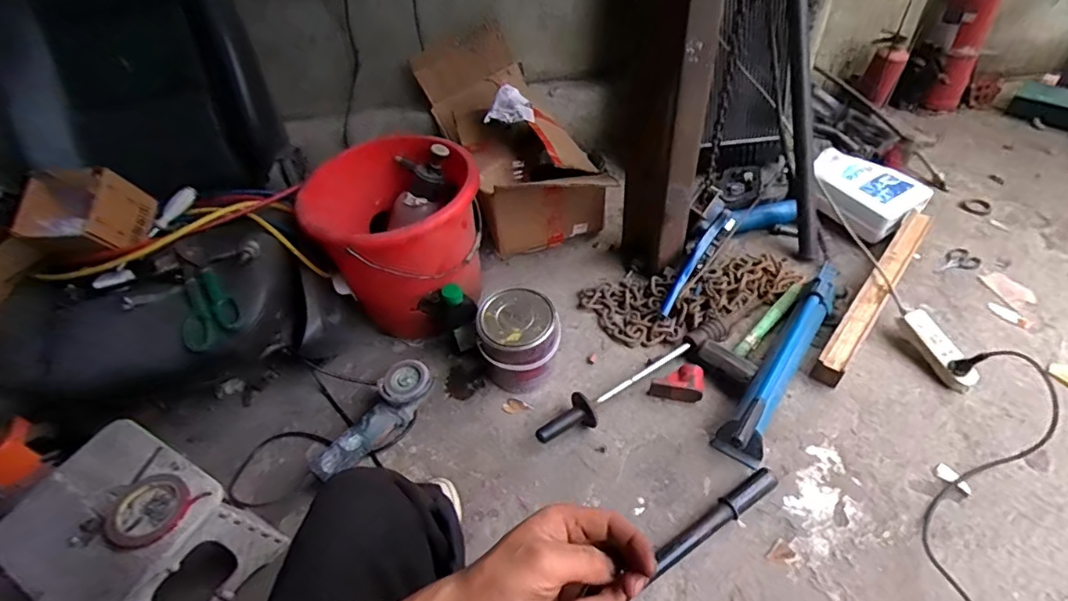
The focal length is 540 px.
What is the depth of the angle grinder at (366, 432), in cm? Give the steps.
Edges: (424, 364), (322, 481)
Physical span ≈ 32.1 cm
Span in the image = √((424 - 322)² + (481 - 364)²) = 155 px
Distance from the camera = focal length × physical span / span in the image = 540 × 32.1 / 155 = 111.8 cm
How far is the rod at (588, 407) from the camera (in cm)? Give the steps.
Edges: (536, 437), (692, 343)
Physical span ≈ 38.0 cm
Span in the image = √((692 - 536)² + (437 - 343)²) = 182 px
Distance from the camera = focal length × physical span / span in the image = 540 × 38.0 / 182 = 112.7 cm
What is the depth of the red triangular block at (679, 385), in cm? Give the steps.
Edges: (649, 387), (705, 387)
Physical span ≈ 11.6 cm
Span in the image = 705 - 649 = 56 px
Distance from the camera = focal length × physical span / span in the image = 540 × 11.6 / 56 = 111.9 cm
